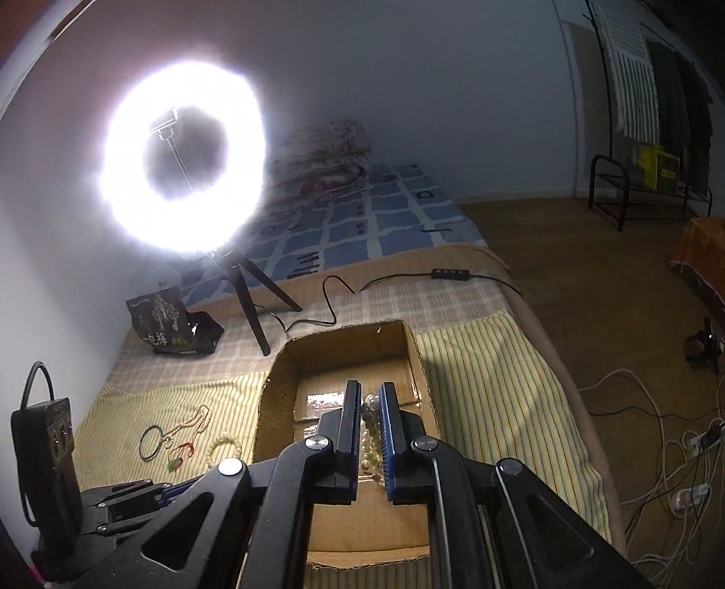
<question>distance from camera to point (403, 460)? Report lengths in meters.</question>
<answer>About 0.072 meters.</answer>
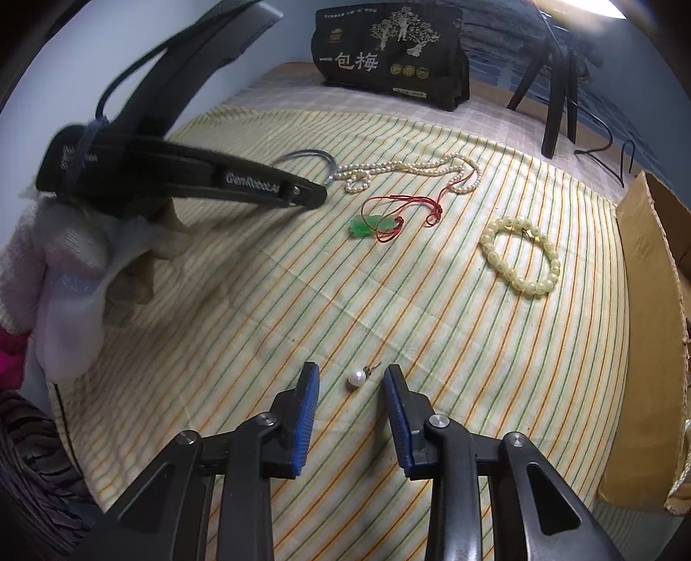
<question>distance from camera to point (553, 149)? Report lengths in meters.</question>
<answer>About 0.197 meters.</answer>
